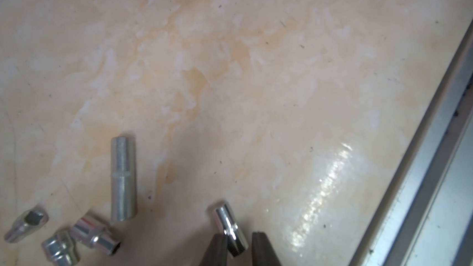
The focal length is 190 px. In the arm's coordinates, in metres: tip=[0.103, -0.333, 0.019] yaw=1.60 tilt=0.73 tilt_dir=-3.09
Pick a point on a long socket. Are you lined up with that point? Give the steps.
Long socket: pixel (123, 180)
Going straight down, the gripper lands at: (238, 238)
Offset right in the picture ≈ -0.066 m
Offset up in the picture ≈ 0.030 m
Picture right, in the arm's axes = (cos(yaw), sin(yaw)) = (cos(1.60), sin(1.60)) = (-0.029, 1.000)
Picture up, in the arm's axes = (-sin(yaw), cos(yaw)) = (-1.000, -0.029)
Move = offset right × picture right + offset up × picture up = -0.066 × (-0.029, 1.000) + 0.030 × (-1.000, -0.029) = (-0.028, -0.067) m
New position = tip + move = (0.103, -0.333) + (-0.028, -0.067) = (0.075, -0.400) m
Length of the move = √((-0.028)² + (-0.067)²) = 0.073 m
Lined up (within 0.02 m)? 0.073 ≥ 0.02, so no
